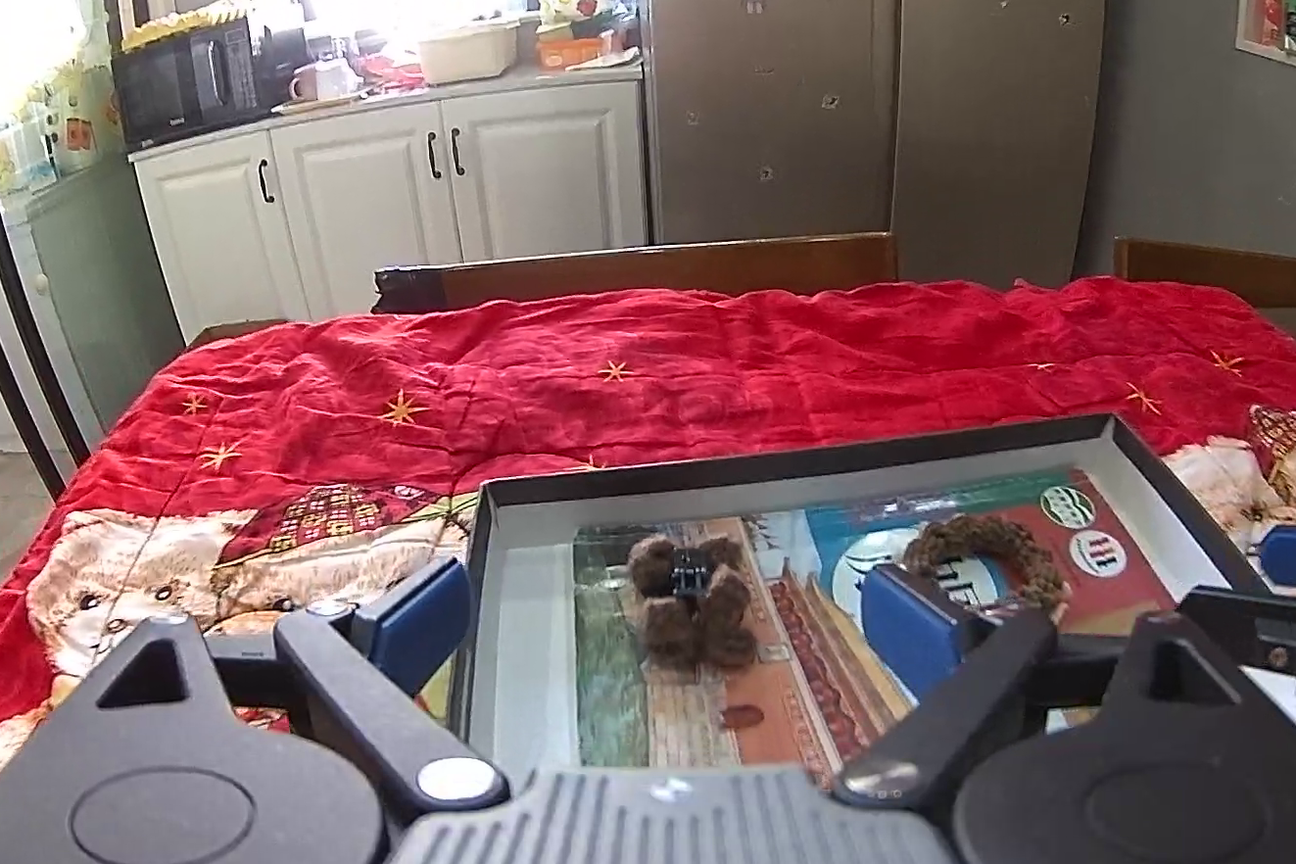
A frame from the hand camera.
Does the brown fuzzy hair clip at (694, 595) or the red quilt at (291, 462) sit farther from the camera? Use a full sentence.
Out of the brown fuzzy hair clip at (694, 595) and the red quilt at (291, 462), the one further from the camera is the red quilt.
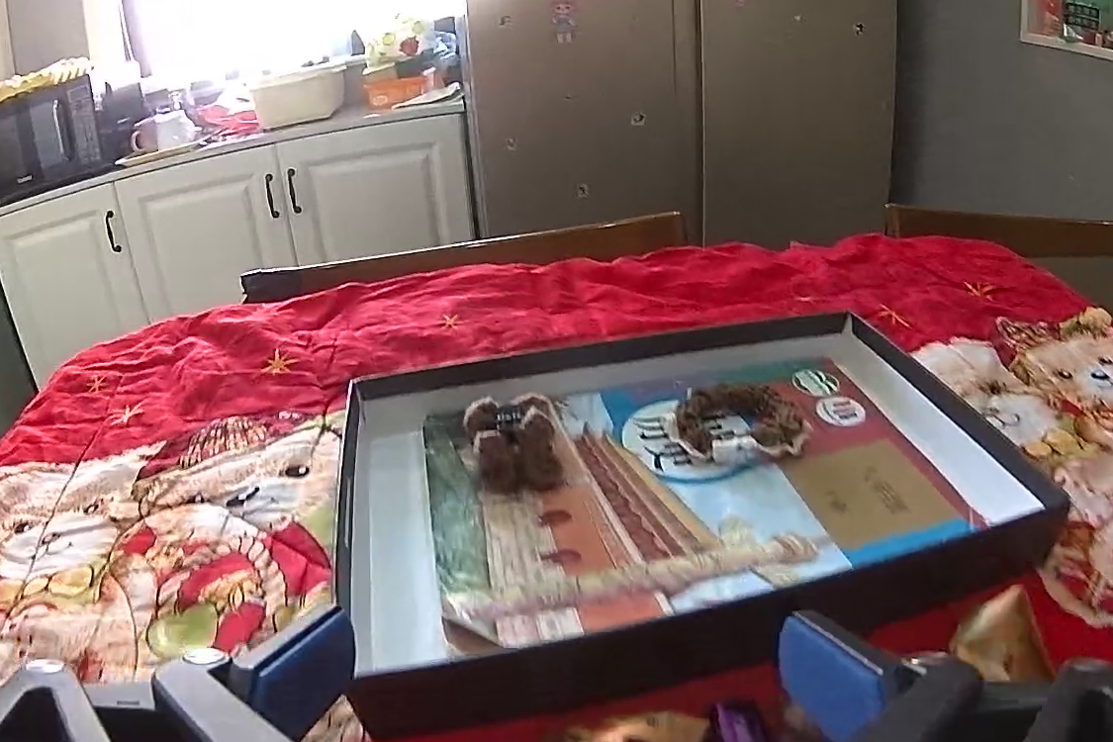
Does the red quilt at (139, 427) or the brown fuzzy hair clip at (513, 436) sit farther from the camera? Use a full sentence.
Out of the red quilt at (139, 427) and the brown fuzzy hair clip at (513, 436), the one further from the camera is the red quilt.
